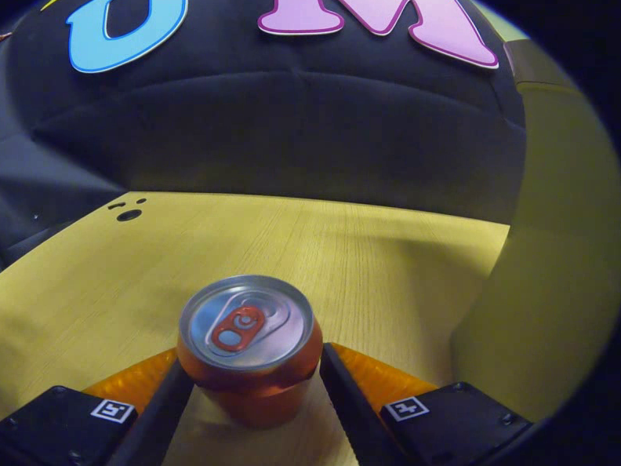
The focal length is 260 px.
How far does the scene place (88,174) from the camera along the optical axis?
43.4 cm

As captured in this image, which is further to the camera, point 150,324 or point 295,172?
point 295,172

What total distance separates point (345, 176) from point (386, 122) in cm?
13.3

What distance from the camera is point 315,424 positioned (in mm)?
131

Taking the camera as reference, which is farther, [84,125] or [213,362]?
[84,125]

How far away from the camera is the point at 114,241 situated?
32.4 centimetres

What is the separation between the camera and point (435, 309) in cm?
24.9

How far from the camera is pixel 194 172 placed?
45.7cm

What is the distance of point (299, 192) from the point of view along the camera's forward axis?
47.0 centimetres

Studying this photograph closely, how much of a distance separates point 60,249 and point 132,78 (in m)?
0.377

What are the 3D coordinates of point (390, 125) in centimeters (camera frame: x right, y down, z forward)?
(12.7, -18.1, 33.5)

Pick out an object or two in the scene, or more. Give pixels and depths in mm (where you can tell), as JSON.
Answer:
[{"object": "garbage bin", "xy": [546, 267]}, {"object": "pop can", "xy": [250, 346], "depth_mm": 83}, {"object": "tabletop", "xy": [350, 244], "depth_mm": 358}]

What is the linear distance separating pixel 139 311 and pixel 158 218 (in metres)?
0.253

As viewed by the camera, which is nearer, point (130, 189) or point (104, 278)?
point (104, 278)

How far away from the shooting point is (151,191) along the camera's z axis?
1.674ft

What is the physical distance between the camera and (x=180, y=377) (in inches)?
3.65

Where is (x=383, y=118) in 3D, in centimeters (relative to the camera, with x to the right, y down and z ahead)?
(11.7, -18.8, 32.8)

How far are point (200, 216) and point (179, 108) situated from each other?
0.728 feet
